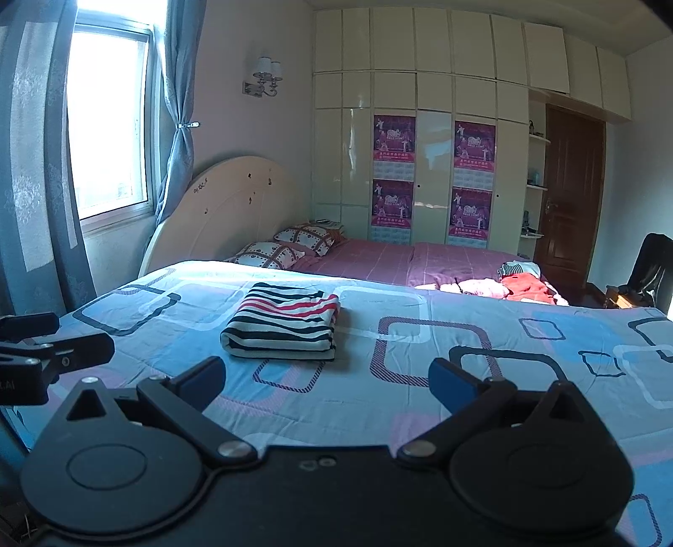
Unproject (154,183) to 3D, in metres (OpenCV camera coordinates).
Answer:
(-0.828, -0.494, 1.249)

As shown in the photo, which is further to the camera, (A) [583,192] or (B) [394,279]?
(A) [583,192]

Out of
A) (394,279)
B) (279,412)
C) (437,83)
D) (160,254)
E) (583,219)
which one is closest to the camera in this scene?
(279,412)

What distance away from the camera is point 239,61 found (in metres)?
1.534

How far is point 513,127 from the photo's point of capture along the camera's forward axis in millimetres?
2181

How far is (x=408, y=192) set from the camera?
2.723m

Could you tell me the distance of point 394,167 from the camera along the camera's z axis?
8.746 feet

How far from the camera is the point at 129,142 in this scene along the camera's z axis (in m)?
1.079

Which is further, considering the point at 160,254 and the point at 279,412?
the point at 160,254

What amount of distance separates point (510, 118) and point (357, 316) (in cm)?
264.9

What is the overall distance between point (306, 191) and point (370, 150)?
71.8 centimetres

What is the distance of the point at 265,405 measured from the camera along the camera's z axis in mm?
440

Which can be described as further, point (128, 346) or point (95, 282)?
point (95, 282)

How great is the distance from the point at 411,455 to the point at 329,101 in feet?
10.072

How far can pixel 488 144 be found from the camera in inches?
91.68

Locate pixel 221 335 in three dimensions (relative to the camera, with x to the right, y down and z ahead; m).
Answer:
(-0.200, 0.089, 0.547)

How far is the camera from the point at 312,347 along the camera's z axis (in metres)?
0.538

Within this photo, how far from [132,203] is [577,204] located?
3.958 metres

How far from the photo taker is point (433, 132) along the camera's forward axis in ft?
7.996

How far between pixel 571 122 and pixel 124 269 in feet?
13.227

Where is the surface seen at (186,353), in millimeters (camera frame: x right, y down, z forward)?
(-281, 129, 560)

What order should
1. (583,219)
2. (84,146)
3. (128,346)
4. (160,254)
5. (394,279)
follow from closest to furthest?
(128,346), (84,146), (160,254), (394,279), (583,219)

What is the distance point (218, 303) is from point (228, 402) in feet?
1.215
